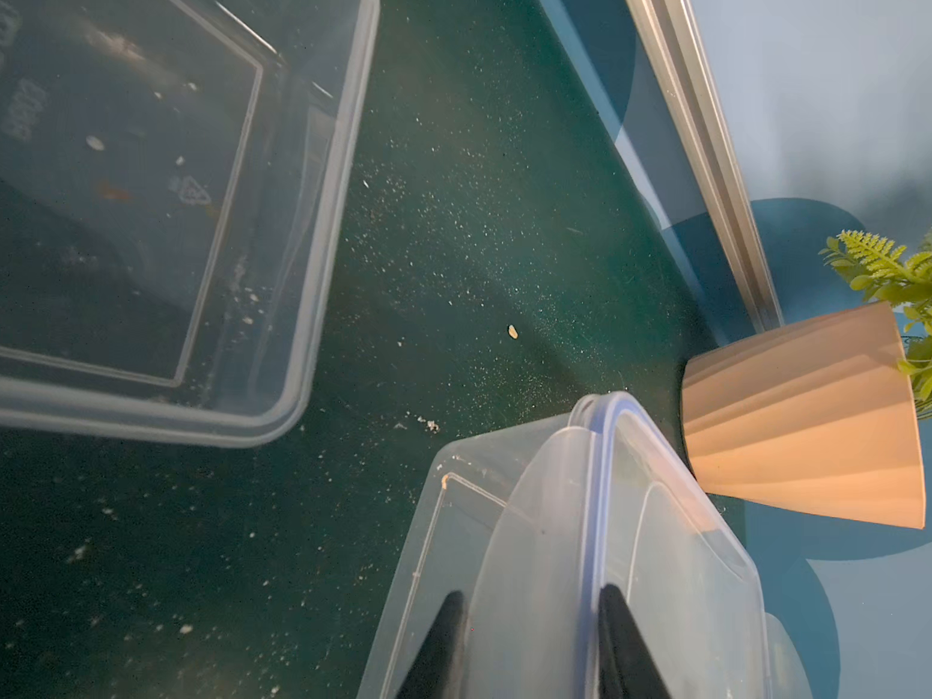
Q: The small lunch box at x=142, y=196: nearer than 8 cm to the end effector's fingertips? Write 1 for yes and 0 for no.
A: 0
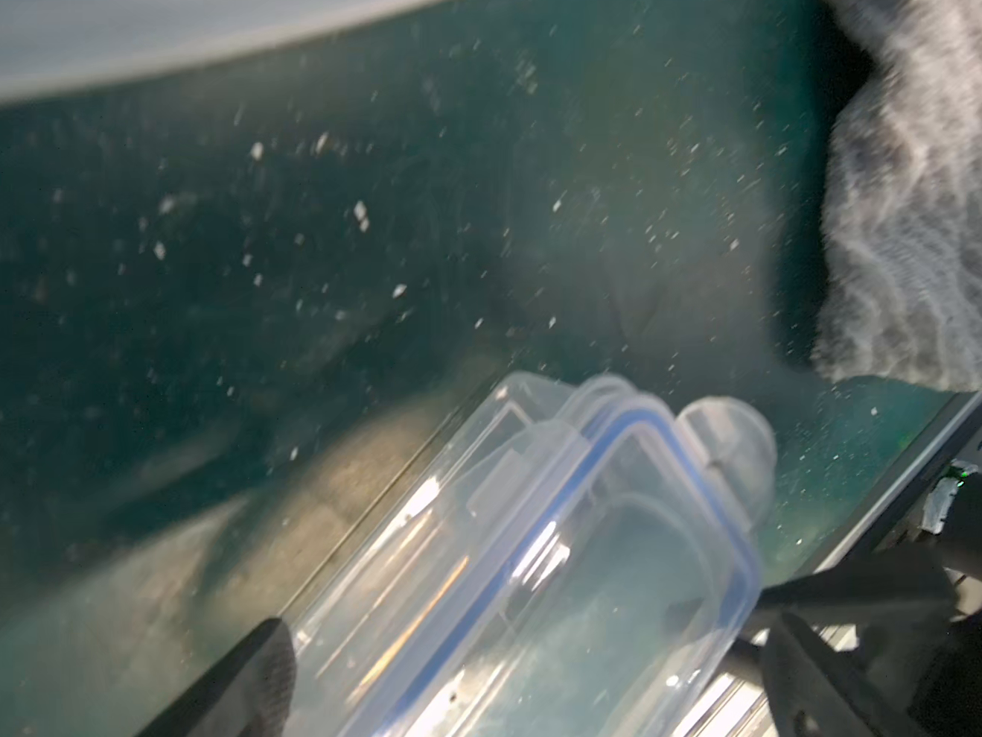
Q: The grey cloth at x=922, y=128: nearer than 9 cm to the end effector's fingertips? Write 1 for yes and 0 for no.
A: 0
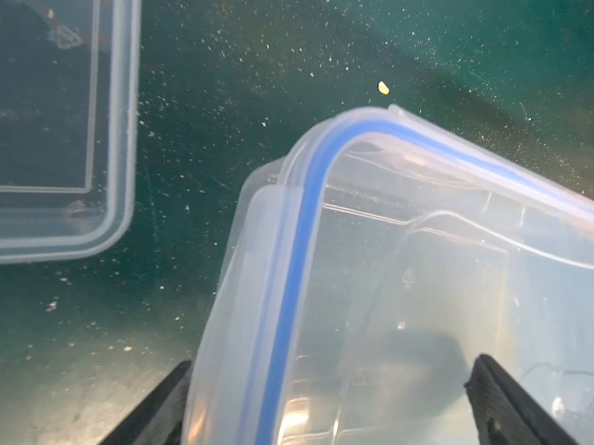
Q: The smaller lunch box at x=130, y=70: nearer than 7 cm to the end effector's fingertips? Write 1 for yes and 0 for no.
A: 0
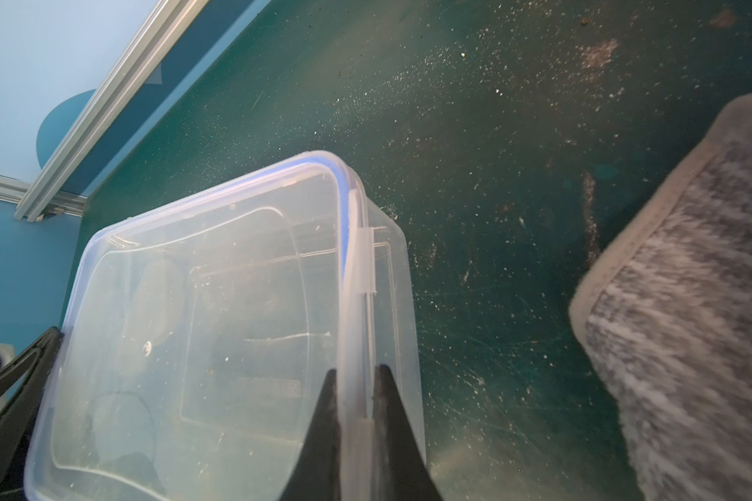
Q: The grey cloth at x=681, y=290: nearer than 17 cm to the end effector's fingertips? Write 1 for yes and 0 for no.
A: 1
